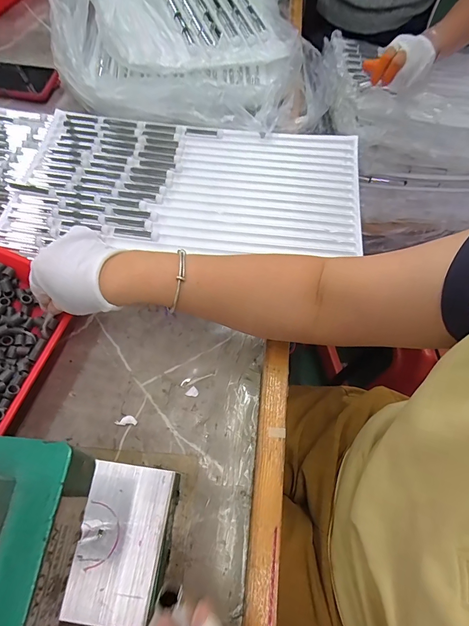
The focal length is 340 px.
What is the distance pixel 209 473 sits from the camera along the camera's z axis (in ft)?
1.12

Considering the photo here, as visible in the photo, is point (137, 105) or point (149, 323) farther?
point (137, 105)

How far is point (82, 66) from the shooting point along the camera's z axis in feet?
2.06

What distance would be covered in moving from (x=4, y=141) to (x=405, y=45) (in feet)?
2.31

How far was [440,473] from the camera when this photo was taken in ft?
0.70

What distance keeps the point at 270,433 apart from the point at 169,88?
0.56 m

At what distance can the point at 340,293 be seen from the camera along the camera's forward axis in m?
0.30

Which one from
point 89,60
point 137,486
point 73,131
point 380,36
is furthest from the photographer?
point 380,36

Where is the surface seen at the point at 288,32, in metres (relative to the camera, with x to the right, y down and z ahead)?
(0.101, -0.531, 0.709)

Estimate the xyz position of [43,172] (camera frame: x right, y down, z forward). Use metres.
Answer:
(-0.285, -0.202, 0.516)

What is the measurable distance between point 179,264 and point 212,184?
0.25 meters

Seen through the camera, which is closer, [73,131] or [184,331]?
[184,331]

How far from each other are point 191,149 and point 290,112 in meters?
0.17

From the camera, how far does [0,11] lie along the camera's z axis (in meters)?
0.78

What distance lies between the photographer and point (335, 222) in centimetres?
50.1

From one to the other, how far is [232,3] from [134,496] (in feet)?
2.96

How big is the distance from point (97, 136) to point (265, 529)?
60.2 centimetres

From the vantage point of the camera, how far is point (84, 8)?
0.66 m

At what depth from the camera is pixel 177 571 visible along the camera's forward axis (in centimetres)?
29.2

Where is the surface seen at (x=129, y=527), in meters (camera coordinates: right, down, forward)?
(-0.092, 0.188, 0.272)

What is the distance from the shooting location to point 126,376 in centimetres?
39.1

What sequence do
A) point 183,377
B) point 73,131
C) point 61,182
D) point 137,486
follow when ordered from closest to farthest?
point 137,486
point 183,377
point 61,182
point 73,131

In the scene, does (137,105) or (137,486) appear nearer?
(137,486)
